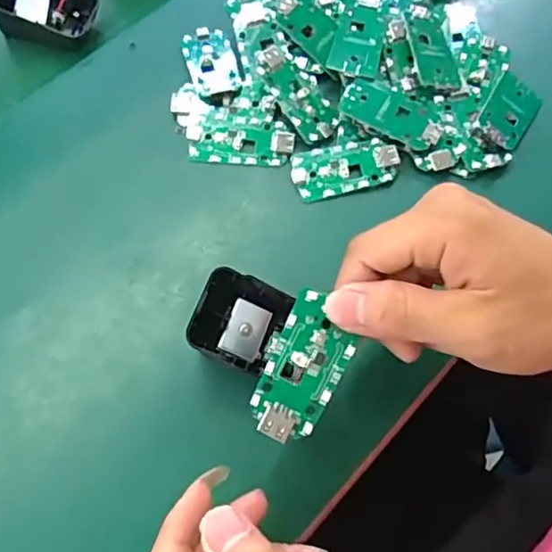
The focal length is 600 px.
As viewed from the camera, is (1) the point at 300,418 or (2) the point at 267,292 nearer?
(1) the point at 300,418

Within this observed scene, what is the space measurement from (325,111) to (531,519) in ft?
1.182

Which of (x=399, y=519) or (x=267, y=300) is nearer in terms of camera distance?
(x=267, y=300)

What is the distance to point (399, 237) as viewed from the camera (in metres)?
0.238

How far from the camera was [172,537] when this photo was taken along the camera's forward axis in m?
0.234

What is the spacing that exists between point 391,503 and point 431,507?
31 mm

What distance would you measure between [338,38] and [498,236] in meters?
0.213

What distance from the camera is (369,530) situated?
0.495 m

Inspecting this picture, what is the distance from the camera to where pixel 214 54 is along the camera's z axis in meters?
0.384

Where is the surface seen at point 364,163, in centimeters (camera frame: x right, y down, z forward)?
(5.4, -6.9, 36.2)

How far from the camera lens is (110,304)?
0.327m

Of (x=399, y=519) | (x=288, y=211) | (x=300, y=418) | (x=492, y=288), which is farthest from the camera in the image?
(x=399, y=519)

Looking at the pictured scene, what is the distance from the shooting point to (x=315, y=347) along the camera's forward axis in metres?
0.259

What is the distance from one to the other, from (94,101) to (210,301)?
0.586 ft

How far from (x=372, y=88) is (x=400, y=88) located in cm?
1.9

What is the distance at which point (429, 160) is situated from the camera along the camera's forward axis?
0.361 m

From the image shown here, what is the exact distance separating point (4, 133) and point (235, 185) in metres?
0.157

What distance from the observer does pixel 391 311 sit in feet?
0.776

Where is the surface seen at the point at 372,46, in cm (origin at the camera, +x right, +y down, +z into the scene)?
(6.2, -14.7, 37.6)

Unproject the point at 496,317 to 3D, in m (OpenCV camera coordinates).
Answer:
(0.082, 0.015, 0.226)

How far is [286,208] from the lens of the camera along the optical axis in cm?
35.4

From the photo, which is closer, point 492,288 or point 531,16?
point 492,288

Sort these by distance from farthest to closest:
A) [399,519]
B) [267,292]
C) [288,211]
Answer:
1. [399,519]
2. [288,211]
3. [267,292]
